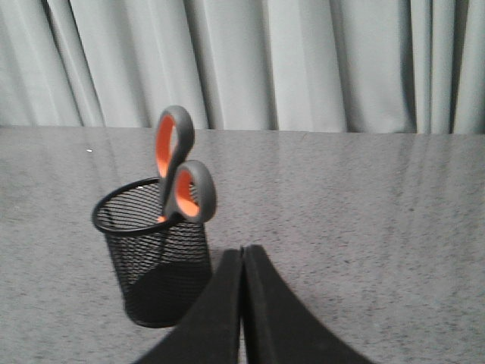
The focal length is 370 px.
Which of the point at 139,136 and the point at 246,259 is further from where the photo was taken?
the point at 139,136

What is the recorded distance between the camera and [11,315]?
0.33m

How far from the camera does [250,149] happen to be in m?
0.65

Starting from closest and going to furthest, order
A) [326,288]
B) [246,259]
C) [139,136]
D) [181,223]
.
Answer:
[246,259] → [181,223] → [326,288] → [139,136]

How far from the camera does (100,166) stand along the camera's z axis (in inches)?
25.40

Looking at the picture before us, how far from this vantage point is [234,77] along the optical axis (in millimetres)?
721

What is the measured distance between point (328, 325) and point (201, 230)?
12.1 centimetres

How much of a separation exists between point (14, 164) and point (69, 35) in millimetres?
299

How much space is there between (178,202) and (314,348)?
0.654 feet

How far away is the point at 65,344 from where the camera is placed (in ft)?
0.97

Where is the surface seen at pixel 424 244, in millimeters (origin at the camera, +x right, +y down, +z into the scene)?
(174, 68, 363)

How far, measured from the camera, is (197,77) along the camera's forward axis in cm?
76.2

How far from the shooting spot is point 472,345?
25.7 cm

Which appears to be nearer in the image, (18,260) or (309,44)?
(18,260)

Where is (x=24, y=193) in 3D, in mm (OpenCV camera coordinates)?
(-339, 30, 575)

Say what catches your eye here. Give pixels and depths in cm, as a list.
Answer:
- scissors [178,170]: 24.2 cm
- bucket [155,251]: 27.1 cm

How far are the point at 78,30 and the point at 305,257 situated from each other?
71.0 centimetres

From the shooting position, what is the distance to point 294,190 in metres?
0.49
